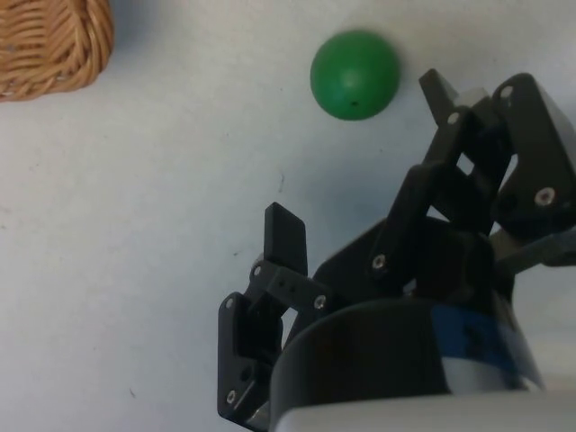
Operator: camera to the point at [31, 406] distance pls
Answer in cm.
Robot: I'd say 55.3cm.
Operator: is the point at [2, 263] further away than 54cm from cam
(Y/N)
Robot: N
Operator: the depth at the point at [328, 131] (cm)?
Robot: Estimated at 32.4cm.
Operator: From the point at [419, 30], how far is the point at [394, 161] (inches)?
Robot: I get 3.3in.
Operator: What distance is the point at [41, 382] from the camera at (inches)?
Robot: Maybe 20.5in.
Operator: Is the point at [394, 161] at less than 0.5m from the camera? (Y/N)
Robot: Y
